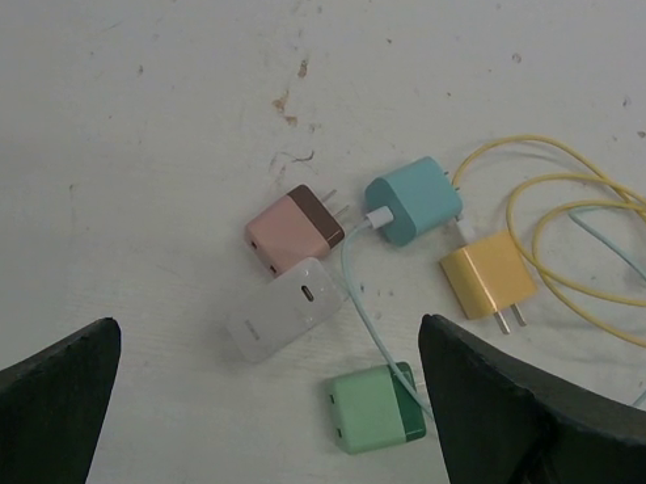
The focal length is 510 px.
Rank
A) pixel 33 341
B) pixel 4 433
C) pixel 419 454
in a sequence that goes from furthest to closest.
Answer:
pixel 419 454 → pixel 33 341 → pixel 4 433

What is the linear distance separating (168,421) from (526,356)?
215mm

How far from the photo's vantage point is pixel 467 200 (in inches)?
13.44

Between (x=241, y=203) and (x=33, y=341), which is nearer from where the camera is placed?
(x=33, y=341)

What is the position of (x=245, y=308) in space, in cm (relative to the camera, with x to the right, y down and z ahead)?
(-3.6, 3.1, 23.9)

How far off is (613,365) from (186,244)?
10.86 inches

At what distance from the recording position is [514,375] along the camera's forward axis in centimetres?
9.9

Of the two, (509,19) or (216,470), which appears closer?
(216,470)

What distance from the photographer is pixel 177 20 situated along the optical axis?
0.34m

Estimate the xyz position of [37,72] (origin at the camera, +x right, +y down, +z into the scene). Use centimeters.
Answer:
(-17.9, -10.6, 31.0)

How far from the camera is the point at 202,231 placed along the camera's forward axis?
30.1 centimetres

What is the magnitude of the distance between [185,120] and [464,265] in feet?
0.63

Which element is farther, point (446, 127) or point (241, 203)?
point (446, 127)

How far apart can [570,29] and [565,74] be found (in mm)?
43

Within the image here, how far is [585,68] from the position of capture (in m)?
0.39

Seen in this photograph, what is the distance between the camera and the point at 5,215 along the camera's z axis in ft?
0.93

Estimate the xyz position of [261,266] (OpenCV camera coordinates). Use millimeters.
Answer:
(-37, 15, 302)

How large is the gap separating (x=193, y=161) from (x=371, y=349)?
157mm

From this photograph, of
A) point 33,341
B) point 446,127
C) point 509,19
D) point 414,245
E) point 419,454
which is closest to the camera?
point 33,341

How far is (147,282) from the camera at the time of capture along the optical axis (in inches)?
11.31

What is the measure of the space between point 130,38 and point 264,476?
11.10 inches

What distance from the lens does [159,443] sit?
0.27 m

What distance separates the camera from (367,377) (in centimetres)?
27.0
